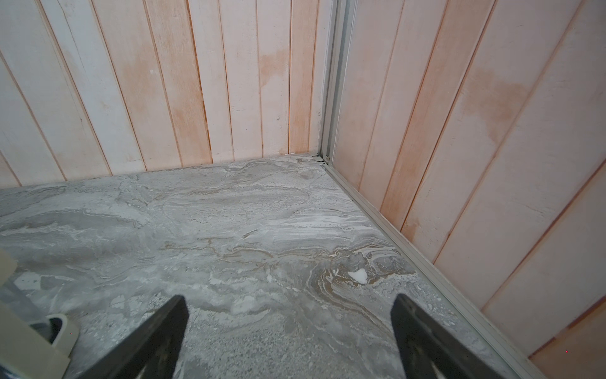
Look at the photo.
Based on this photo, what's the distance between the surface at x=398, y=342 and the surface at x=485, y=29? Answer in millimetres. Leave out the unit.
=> 297
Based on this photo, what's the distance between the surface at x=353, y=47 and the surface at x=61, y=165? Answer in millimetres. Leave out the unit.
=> 609
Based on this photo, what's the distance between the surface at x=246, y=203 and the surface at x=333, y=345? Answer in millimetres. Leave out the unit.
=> 225
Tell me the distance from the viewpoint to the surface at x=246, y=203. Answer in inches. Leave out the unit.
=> 13.9
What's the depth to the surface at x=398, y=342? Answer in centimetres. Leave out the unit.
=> 9.1
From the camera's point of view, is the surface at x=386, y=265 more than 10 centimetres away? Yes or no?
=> Yes.
